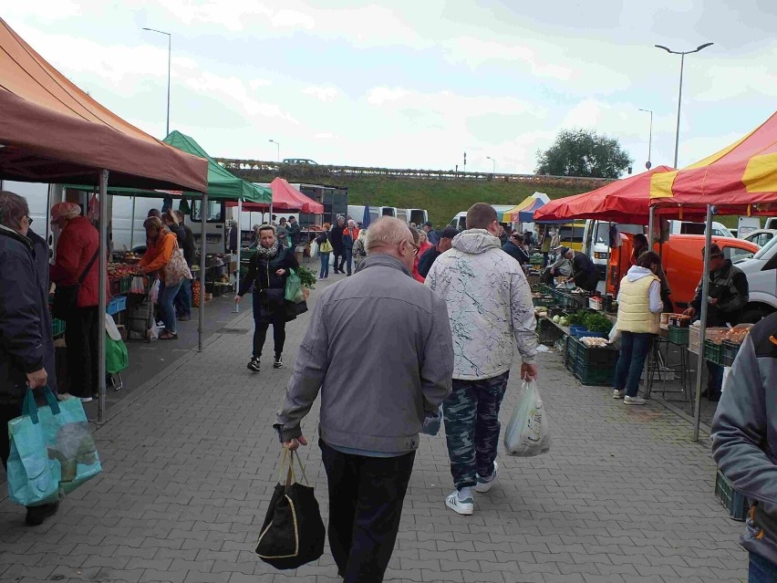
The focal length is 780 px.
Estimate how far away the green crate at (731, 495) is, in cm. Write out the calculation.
Opposite edges: (717, 469), (744, 521)
Actual size ≈ 40.4 cm
Apparent size = √((744 − 717)² + (521 − 469)²) = 59 px
Depth = focal length × actual size ÷ apparent size = 780 × 40.4 ÷ 59 = 534.1 cm
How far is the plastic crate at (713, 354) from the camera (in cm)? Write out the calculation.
Opposite edges: (710, 340), (710, 363)
Actual size ≈ 21.8 cm
Apparent size = 363 − 340 = 23 px
Depth = focal length × actual size ÷ apparent size = 780 × 21.8 ÷ 23 = 739.3 cm
